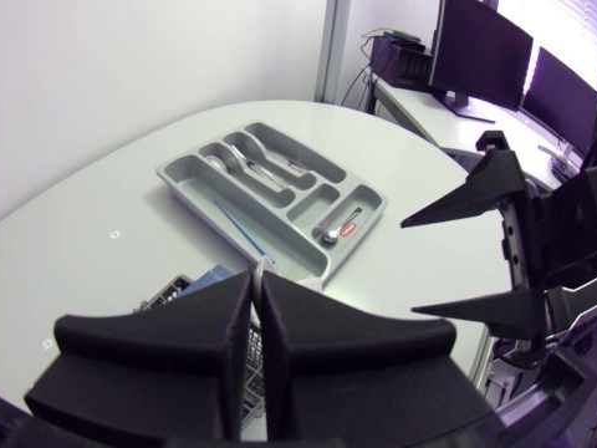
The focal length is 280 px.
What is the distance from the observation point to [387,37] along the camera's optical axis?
102.5cm

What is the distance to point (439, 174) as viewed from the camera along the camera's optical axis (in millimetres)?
690

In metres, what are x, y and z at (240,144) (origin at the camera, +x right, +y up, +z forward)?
(-0.126, 0.176, 0.600)

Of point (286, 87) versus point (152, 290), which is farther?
point (286, 87)

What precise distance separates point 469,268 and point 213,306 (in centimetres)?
56.5

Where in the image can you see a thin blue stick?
[245, 233]

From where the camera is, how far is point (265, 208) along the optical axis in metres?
0.453

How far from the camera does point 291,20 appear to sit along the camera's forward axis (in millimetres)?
844

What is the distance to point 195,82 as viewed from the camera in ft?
2.271

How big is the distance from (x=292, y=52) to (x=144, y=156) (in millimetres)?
732

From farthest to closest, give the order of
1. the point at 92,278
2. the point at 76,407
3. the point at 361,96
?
the point at 361,96, the point at 92,278, the point at 76,407

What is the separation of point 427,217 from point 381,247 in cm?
35.1

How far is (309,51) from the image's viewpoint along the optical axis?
1.043 metres

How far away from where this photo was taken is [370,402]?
3.6 cm

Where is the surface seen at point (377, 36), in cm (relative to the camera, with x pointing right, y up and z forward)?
(40.5, 85.2, 107.2)

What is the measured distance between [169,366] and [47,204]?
0.649 metres

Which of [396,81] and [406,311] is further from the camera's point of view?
[396,81]

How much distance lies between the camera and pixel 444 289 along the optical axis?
448 millimetres
